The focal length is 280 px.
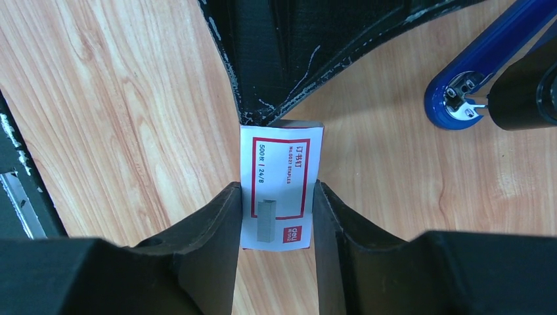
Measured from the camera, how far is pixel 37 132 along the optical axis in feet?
0.57

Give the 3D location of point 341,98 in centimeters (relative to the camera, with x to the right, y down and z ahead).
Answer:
(4.1, -3.5, 17.2)

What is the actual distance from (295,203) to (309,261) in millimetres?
76

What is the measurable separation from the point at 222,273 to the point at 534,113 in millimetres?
137

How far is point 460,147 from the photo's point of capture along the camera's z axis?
0.18 metres

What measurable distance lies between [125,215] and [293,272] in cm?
12.0

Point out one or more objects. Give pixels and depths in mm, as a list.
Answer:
- blue stapler [473,72]: 162 mm
- wooden table [98,98]: 169 mm

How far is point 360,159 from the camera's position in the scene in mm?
181

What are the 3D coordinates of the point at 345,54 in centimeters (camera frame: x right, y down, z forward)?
(2.3, -3.3, 9.1)

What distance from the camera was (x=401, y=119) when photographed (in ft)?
0.58

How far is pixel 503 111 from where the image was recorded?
0.12 m

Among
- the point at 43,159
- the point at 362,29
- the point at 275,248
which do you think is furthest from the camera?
the point at 43,159

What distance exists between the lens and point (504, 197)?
188 millimetres

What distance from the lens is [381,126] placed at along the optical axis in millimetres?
177

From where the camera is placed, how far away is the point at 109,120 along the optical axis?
0.17 m

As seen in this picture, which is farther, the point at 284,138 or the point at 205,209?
the point at 284,138

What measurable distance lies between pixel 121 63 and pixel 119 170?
6.6 cm

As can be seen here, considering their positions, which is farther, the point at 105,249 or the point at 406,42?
the point at 406,42
